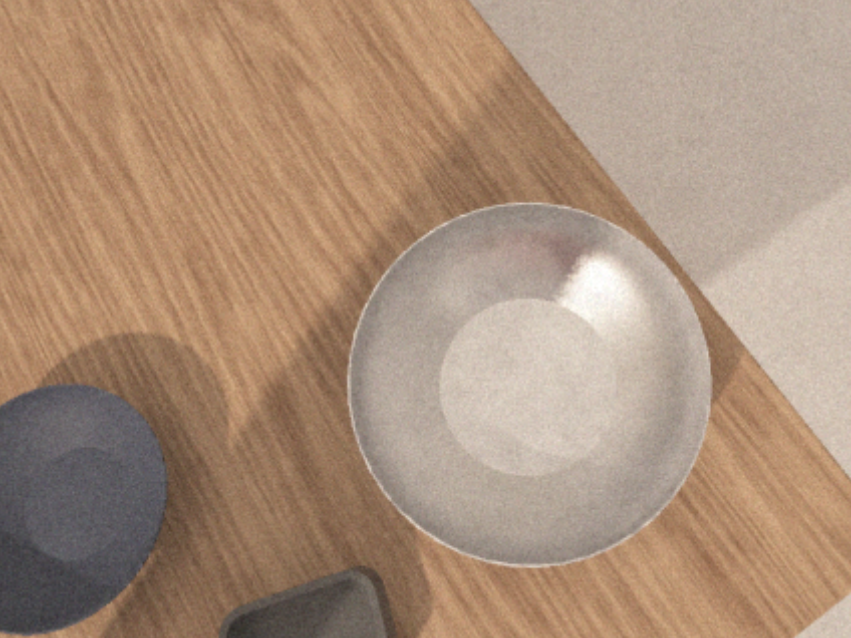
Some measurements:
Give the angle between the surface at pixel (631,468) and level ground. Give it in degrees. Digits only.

34

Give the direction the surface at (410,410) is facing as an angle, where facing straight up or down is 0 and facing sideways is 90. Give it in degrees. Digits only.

30

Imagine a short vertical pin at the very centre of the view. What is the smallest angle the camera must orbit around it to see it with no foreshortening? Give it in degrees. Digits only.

75

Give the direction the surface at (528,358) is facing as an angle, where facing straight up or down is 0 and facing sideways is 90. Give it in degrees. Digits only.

0

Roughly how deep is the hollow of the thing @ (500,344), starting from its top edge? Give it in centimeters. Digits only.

4

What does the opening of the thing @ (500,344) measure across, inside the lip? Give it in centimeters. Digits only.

16

